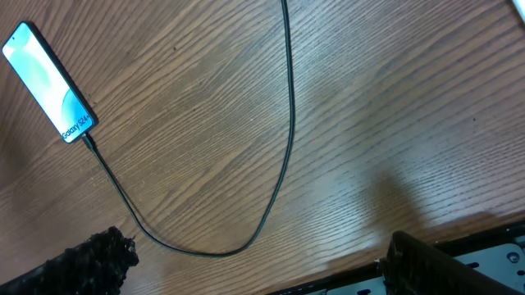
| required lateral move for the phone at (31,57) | left |
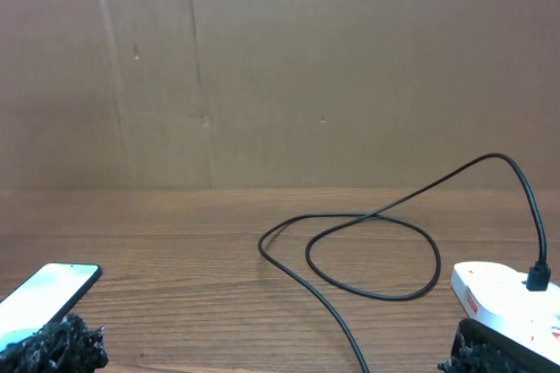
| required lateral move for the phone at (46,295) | left |
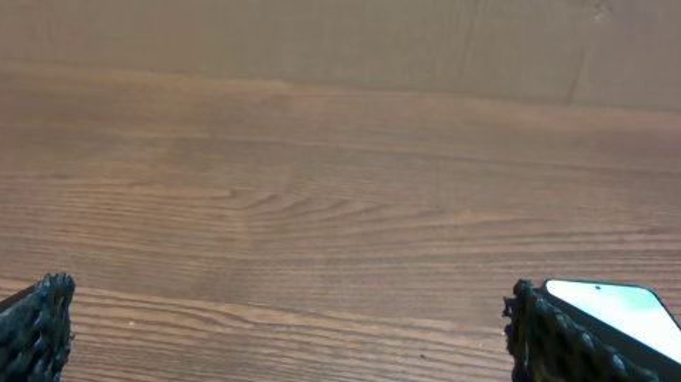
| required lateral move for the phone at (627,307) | right |
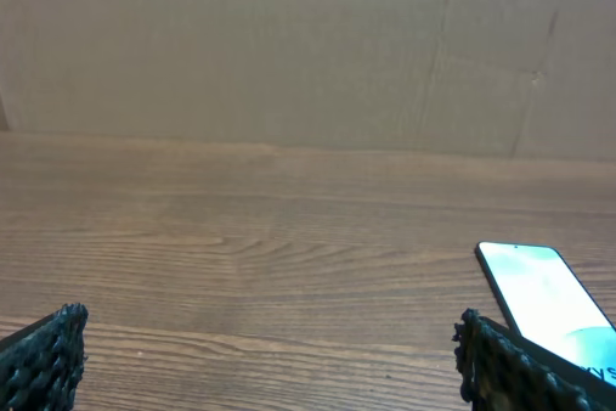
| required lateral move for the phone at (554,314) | right |
